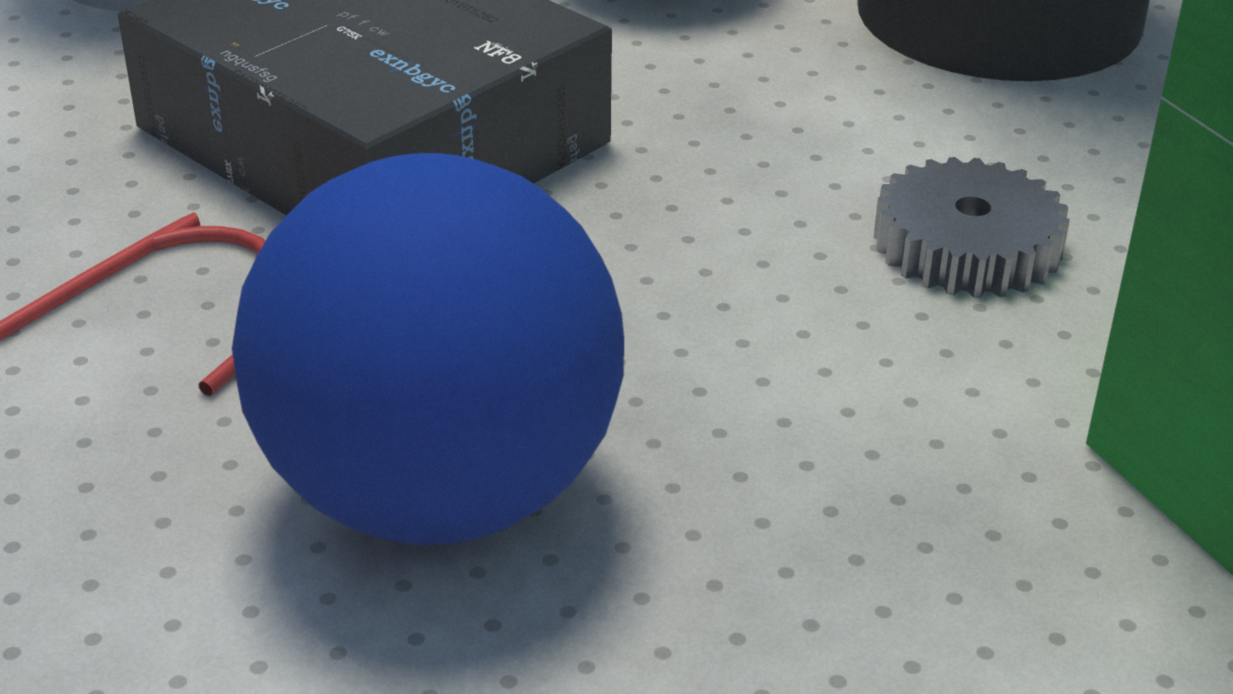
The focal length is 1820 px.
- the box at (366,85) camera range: 39.0 cm
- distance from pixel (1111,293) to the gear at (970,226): 3.3 cm
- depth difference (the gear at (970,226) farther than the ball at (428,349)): 10.9 cm
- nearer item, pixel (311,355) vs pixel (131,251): pixel (311,355)
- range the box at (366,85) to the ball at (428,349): 12.7 cm
